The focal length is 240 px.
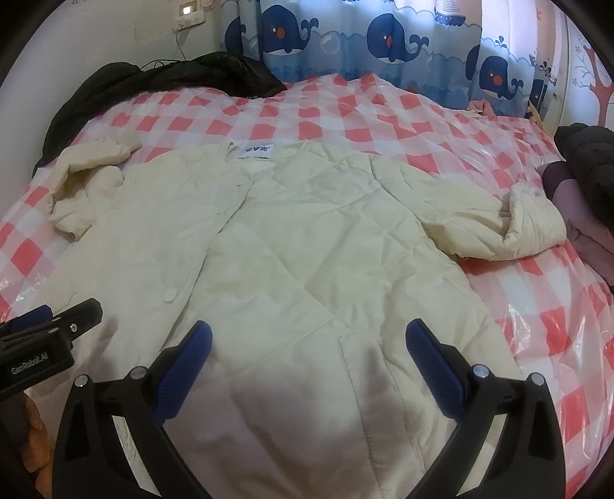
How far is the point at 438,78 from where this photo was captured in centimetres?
67.9

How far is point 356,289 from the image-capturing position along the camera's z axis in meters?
0.183

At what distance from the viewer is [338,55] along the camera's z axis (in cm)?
64.9

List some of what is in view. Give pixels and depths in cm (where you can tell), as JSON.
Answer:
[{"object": "jacket", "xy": [326, 246], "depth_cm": 21.3}, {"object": "whale-print curtain", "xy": [384, 42]}, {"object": "pink-and-white checked cover", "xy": [384, 115], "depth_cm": 51.6}]

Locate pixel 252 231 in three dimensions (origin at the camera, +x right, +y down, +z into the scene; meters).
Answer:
(-0.052, -0.024, 0.226)

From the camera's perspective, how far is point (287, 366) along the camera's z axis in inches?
5.38

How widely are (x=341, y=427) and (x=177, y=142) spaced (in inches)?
22.74

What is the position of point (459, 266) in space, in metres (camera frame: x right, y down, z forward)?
(0.151, 0.010, 0.199)

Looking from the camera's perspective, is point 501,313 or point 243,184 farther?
point 243,184

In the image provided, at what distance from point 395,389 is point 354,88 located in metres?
0.830

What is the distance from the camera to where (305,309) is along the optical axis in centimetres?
17.4

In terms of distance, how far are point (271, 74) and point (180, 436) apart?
3.075 ft

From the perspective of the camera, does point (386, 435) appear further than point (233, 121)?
No

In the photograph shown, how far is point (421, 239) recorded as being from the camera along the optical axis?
0.216 m

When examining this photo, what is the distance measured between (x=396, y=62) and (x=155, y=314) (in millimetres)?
1081

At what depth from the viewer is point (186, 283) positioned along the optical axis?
181 millimetres

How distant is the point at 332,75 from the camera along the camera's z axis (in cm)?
67.3
